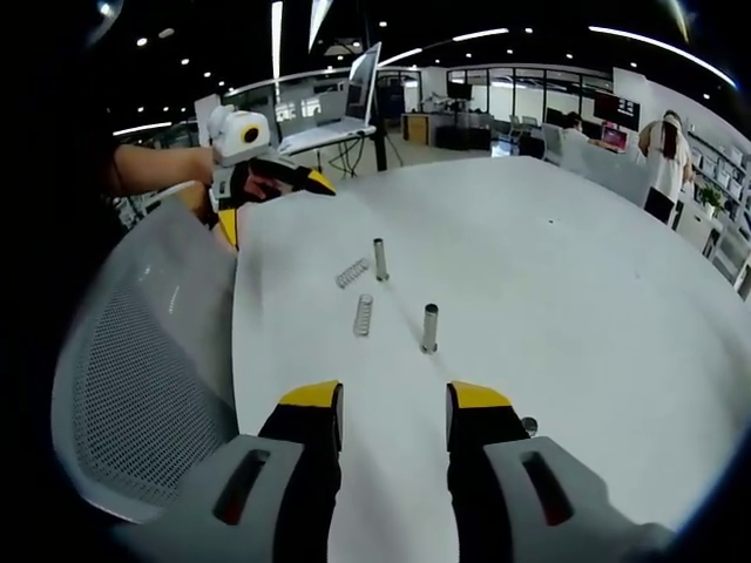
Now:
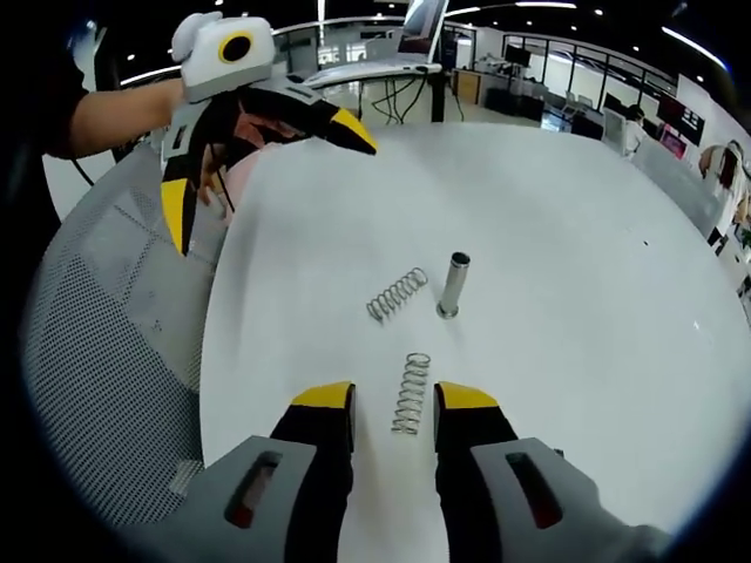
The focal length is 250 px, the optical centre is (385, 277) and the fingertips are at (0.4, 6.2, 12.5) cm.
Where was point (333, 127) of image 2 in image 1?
[310, 182]
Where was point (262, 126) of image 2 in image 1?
[262, 183]
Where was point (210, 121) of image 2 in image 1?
[235, 179]
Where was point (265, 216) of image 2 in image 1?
[265, 249]
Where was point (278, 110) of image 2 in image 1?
[275, 173]
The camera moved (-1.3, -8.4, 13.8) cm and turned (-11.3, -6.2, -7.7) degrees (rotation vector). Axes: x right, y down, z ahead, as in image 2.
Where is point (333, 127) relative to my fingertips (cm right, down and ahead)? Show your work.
In image 1: (310, 182)
Lens distortion: too large to triangulate
Depth ≈ 16.8 cm
Right of the camera ≈ -4.1 cm
Down from the camera ≈ -11.9 cm
Offset = (right, down, depth) - fingertips = (-4.1, -11.9, 16.8) - (0.4, 6.2, 12.5) = (-4.5, -18.1, 4.3) cm
Would closing now pinch that exact spot? no
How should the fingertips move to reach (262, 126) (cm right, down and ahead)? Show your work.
In image 1: (262, 183)
Lens distortion: too large to triangulate
Depth ≈ 17.5 cm
Right of the camera ≈ -11.2 cm
Down from the camera ≈ -13.8 cm
Offset = (right, down, depth) - fingertips = (-11.2, -13.8, 17.5) - (0.4, 6.2, 12.5) = (-11.6, -20.0, 5.0) cm
Would closing now pinch that exact spot? no
